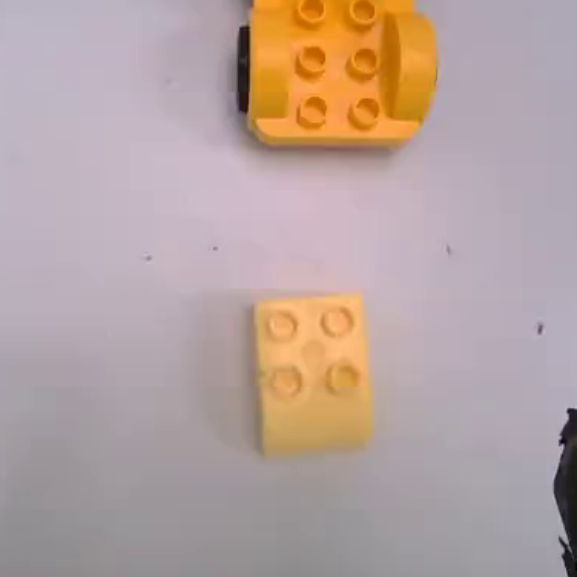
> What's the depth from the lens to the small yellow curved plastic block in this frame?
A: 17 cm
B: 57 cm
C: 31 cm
A
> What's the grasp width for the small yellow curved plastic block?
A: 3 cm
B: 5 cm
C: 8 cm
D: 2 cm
A
